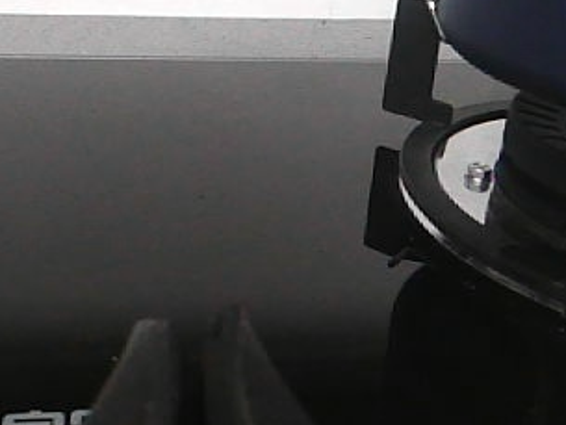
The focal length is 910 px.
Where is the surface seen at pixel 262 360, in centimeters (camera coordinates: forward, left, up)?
(10.2, 0.2, -1.6)

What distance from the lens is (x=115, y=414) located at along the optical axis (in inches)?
3.47

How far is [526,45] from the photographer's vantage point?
274 mm

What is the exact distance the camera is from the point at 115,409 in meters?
0.09

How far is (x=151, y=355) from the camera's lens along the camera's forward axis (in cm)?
10.0

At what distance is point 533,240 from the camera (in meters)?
0.31

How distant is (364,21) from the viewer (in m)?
0.57

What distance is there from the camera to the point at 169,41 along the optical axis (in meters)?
0.50

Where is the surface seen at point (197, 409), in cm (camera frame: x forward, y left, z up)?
(11.5, 1.1, -2.4)

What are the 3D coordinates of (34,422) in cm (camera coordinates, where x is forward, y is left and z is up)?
(23.2, 6.3, -5.3)

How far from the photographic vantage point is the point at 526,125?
323 mm

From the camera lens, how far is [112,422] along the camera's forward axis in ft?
0.28
